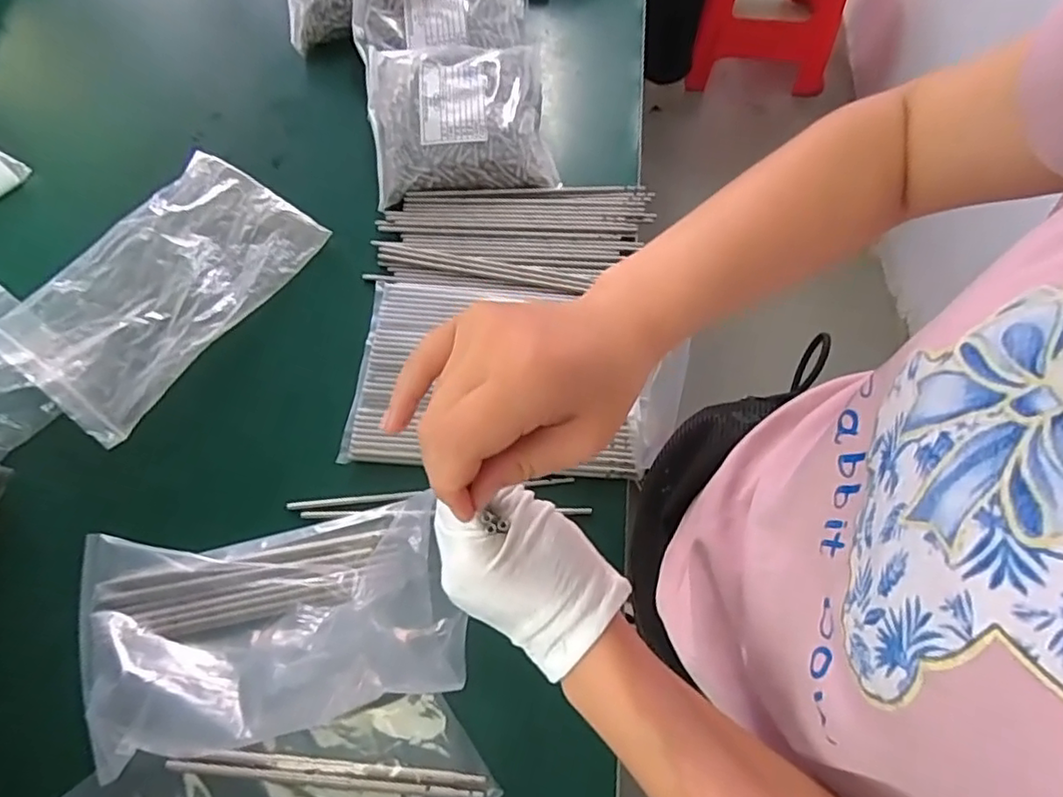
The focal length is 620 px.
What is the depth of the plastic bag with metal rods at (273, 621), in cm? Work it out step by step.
Opposite edges: (81, 663), (465, 616)
Physical size: about 30.4 cm
Size in the image = sqrt((465 - 81)^2 + (663 - 616)^2) = 387 px
Distance = focal length * physical size / size in the image = 620 * 30.4 / 387 = 48.7 cm
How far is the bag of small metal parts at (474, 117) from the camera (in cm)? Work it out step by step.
Opposite edges: (368, 117), (541, 117)
Physical size: about 18.8 cm
Size in the image = 541 - 368 = 173 px
Distance = focal length * physical size / size in the image = 620 * 18.8 / 173 = 67.4 cm
